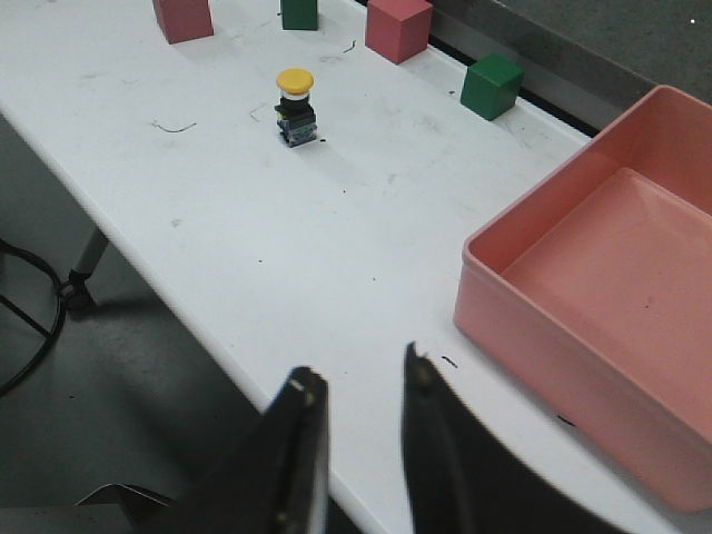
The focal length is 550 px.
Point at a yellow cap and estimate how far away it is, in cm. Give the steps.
Position in the image: (293, 80)
Endpoints: (277, 81), (313, 81)
Span in the image = 313 - 277 = 36 px
Physical span ≈ 3.6 cm
Distance from the camera = focal length · physical span / span in the image = 550 · 3.6 / 36 = 55.0 cm
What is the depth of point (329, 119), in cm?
64.1
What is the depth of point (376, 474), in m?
0.40
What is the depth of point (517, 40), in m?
0.64
